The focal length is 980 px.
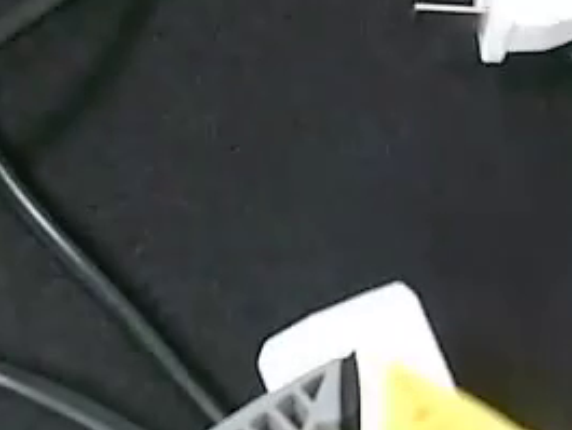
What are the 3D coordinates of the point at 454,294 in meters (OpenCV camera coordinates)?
(0.032, 0.015, 0.185)

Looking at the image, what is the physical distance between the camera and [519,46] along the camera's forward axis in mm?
190

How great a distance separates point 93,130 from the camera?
0.19m

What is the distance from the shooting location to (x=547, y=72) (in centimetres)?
19.8

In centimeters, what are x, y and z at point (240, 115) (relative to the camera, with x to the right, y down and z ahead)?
(-0.9, -1.9, 19.5)

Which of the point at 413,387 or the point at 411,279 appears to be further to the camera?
the point at 411,279

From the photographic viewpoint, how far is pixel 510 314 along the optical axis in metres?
0.18

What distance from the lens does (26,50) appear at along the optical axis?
7.83 inches

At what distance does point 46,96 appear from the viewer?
196 mm

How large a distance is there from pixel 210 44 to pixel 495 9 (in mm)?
57

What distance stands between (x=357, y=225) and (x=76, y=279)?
2.08 inches

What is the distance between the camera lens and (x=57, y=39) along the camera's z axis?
200mm

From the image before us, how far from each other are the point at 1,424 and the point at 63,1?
8.2 cm

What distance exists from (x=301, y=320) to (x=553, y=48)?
0.253 feet

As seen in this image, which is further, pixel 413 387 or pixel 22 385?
pixel 22 385

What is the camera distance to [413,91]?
7.75 inches

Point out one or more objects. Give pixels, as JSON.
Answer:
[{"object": "white block", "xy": [327, 353]}]

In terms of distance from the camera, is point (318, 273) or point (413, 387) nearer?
point (413, 387)
